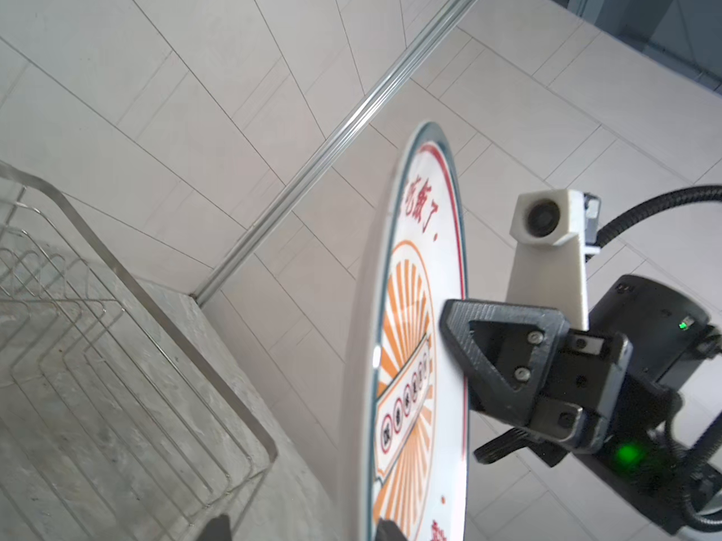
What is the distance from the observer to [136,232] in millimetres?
660

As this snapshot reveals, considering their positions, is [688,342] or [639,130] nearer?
[688,342]

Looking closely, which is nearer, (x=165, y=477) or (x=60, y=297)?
(x=165, y=477)

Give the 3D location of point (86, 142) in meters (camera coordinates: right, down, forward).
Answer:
(-0.397, -0.173, 0.507)

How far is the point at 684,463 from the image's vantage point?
285 mm

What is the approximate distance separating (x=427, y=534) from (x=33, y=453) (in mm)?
327

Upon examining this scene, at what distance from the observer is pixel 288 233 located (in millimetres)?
903

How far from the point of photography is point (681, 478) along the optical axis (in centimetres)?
28.1

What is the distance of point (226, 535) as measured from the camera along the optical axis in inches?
2.97

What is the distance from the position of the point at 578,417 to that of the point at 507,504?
22.97 inches

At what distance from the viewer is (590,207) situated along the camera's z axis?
0.908ft

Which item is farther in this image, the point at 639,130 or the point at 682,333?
the point at 639,130

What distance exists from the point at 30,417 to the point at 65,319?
0.558ft

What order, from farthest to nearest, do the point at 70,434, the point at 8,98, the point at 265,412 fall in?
1. the point at 265,412
2. the point at 8,98
3. the point at 70,434

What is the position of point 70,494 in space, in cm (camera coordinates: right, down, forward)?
(-24.9, 17.8, 26.7)

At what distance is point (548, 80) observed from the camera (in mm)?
870

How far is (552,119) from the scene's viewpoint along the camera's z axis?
850 mm

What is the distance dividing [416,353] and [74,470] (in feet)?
1.094

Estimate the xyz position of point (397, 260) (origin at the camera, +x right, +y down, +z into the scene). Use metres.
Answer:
(0.011, -0.002, 0.139)

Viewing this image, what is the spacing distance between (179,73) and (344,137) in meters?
0.419

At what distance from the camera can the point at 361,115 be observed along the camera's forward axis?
91.5 cm

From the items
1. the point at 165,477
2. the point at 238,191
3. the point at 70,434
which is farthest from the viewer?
the point at 238,191

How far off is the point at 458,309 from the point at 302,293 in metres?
0.684
